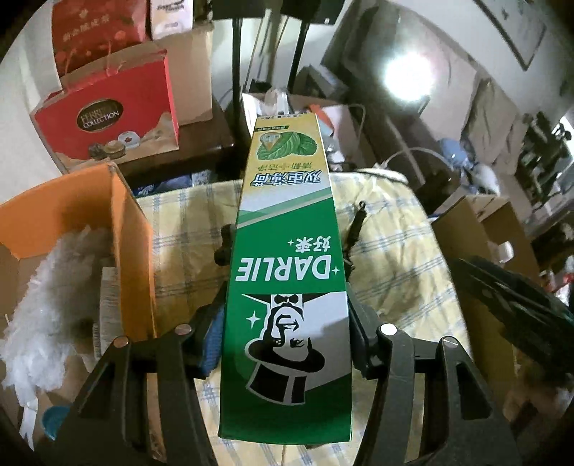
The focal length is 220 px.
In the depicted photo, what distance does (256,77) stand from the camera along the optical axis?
747mm

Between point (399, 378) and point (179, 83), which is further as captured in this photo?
point (179, 83)

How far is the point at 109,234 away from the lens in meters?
0.145

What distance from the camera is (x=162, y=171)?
0.452m

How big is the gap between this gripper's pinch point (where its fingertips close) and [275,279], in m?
0.037

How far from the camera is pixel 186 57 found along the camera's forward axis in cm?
32.1

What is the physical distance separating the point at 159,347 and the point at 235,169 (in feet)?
1.824

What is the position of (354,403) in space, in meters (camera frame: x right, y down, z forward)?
(0.065, 0.154, 0.146)

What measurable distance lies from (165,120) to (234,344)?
465mm

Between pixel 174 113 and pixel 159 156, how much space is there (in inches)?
4.29

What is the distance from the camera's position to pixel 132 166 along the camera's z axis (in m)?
0.412

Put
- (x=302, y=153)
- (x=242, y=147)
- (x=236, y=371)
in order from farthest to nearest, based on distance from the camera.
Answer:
1. (x=242, y=147)
2. (x=302, y=153)
3. (x=236, y=371)

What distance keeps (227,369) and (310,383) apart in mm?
34

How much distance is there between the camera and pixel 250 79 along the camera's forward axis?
75.3 cm

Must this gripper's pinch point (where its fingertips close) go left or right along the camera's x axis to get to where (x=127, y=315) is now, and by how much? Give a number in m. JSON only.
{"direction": "left", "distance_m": 0.089}

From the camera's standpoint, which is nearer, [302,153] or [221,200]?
[302,153]

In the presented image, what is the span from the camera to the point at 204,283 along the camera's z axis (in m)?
0.173

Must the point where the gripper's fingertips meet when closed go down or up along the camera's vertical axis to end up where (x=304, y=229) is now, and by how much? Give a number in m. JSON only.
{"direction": "up", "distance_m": 0.036}

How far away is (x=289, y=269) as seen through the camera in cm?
9.9

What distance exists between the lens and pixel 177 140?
438 millimetres

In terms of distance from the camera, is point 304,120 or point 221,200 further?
point 221,200

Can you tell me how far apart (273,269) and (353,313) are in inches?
1.63

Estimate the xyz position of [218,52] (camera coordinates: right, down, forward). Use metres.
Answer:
(-0.251, -0.695, 0.601)

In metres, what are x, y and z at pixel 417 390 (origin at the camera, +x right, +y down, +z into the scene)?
(0.143, 0.169, 0.155)

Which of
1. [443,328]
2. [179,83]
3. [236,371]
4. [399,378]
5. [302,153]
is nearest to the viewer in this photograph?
[399,378]

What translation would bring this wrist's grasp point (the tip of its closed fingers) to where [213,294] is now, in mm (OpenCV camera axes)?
(-57, 16, 40)
